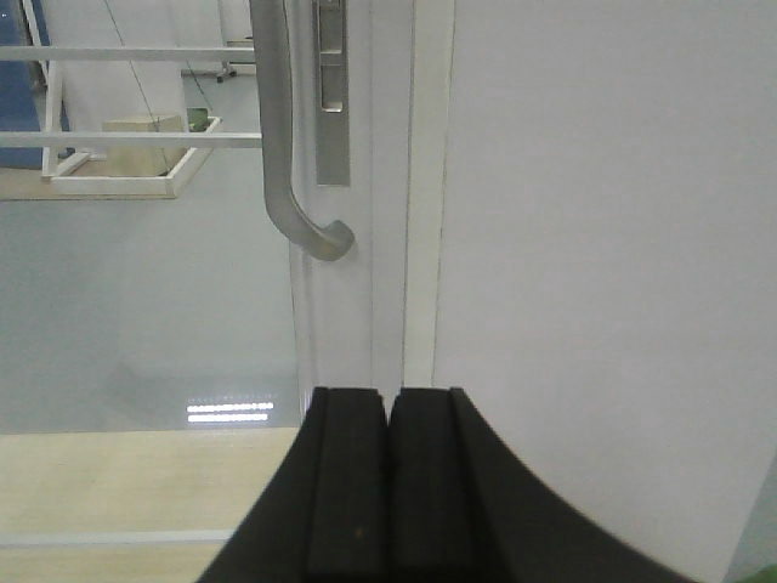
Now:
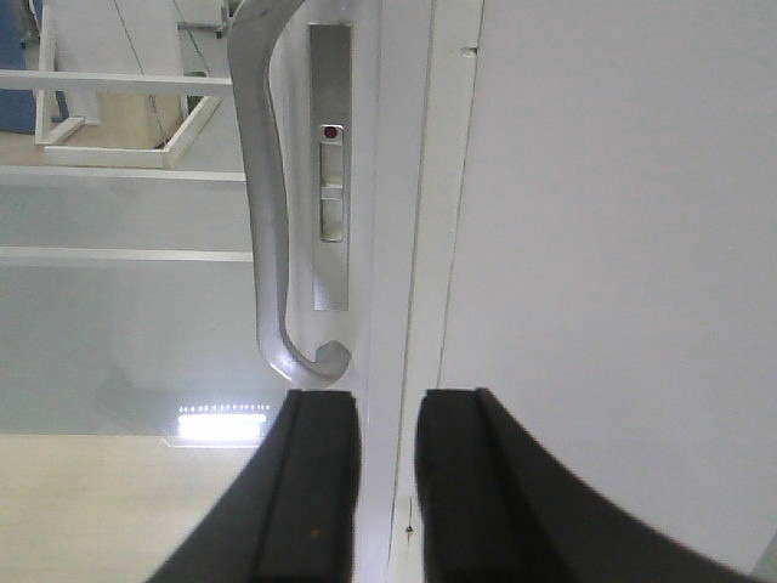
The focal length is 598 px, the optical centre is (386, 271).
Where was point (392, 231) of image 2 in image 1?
[388, 100]
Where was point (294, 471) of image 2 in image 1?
on the gripper
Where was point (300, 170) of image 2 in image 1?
[301, 34]
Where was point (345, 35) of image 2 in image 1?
out of view
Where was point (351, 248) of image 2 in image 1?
[351, 118]
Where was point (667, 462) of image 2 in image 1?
[669, 360]
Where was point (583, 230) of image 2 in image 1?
[568, 100]
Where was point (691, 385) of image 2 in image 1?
[685, 270]
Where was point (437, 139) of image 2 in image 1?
[426, 2]
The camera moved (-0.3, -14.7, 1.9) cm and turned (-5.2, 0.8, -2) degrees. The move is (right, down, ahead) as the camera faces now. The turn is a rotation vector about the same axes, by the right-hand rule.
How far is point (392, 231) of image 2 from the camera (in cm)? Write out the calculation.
Same point in image 1: (388, 100)
Lens distortion: small
Corrected for the turn = (388, 100) rotated by (5.2, -0.8, 2) degrees = (387, 40)
Parallax in y = 40 - 231 = -191 px
Pixels from centre = 40 - 271 = -231 px
Depth = (focal length * move down - pixels from centre * move ahead) / parallax = (598 * (-14.7) - (-231) * 1.9) / (-191) = (-8790.6 - (-438.9)) / (-191) = -8351.7 / (-191) = 43.7 cm
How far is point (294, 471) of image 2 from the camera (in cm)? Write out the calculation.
Same point in image 1: it moves with the camera, so can't triangulate
Depth ~ 8.6 cm
